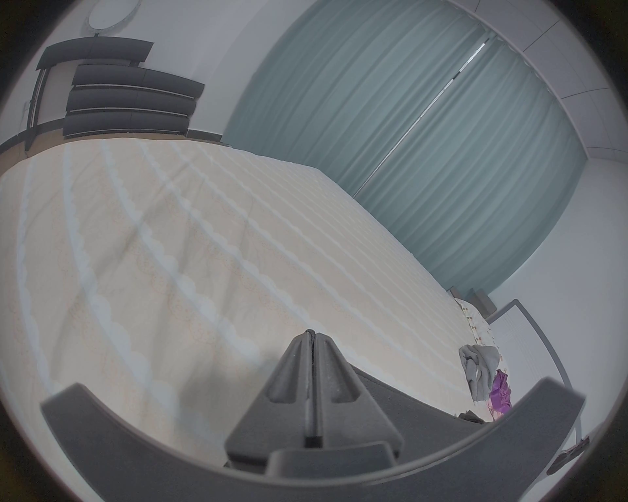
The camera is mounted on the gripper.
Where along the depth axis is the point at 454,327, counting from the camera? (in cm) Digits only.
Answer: 60
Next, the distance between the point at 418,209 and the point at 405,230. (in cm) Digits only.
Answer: 22
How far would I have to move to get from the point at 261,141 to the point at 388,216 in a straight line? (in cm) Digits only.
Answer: 146
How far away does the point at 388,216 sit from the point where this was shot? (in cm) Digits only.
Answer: 137
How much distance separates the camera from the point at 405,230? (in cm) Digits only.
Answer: 136
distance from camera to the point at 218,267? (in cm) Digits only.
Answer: 18
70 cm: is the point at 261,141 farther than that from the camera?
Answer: Yes
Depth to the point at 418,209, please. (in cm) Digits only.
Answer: 126
